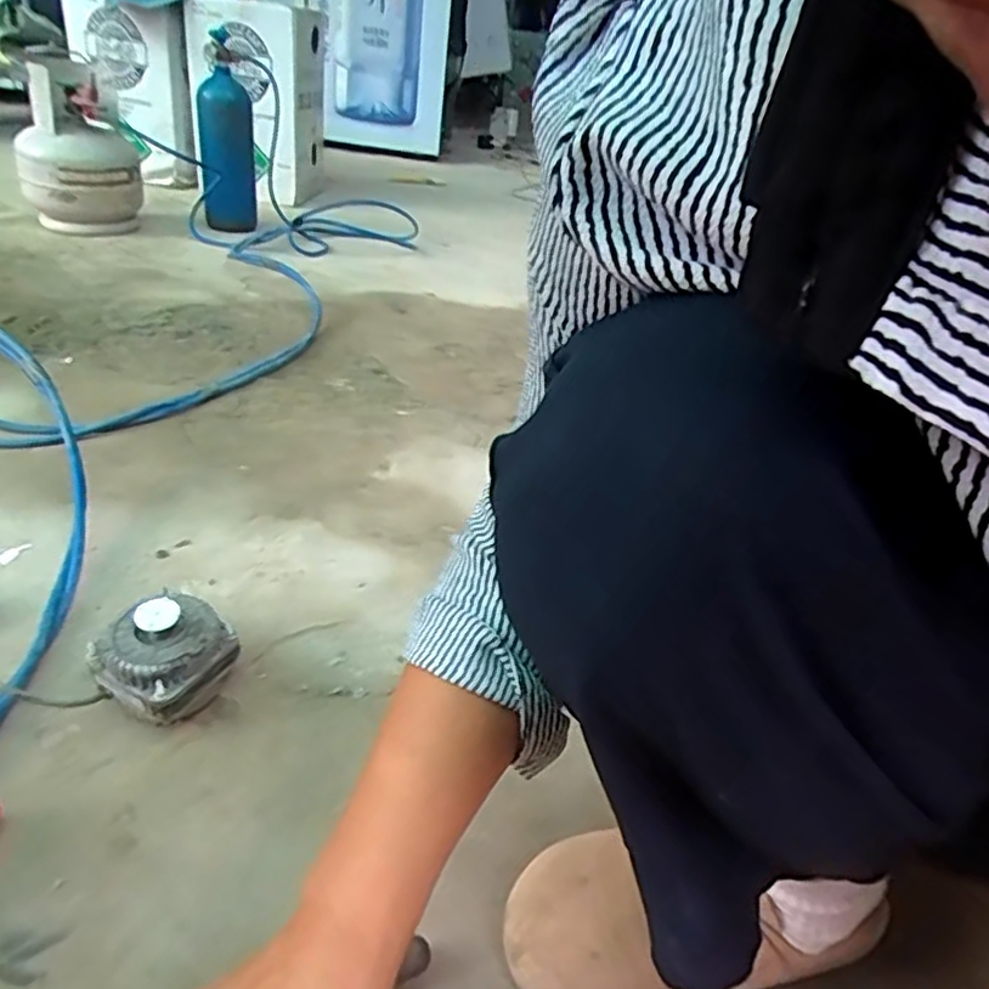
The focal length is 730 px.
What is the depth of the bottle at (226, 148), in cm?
149.5
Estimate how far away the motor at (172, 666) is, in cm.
54.7
